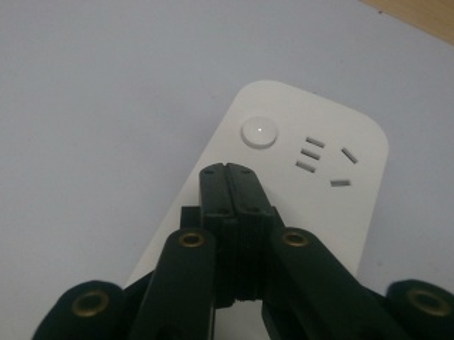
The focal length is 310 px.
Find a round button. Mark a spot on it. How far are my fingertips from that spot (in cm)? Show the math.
Where the fingertips would meet: pixel (215, 187), depth ≈ 11.2 cm
Round button: pixel (260, 131), depth ≈ 12.8 cm
Ahead = object depth - fingertip depth = 12.8 - 11.2 = 1.6 cm
Right of the fingertips ≈ 2.0 cm
Down from the fingertips ≈ -2.3 cm
Total distance = √(ahead² + right² + down²) = √(1.6² + 2.0² + (-2.3)²) = 3.4 cm
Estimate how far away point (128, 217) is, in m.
0.14
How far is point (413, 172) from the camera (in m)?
0.16
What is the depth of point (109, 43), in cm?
19.9
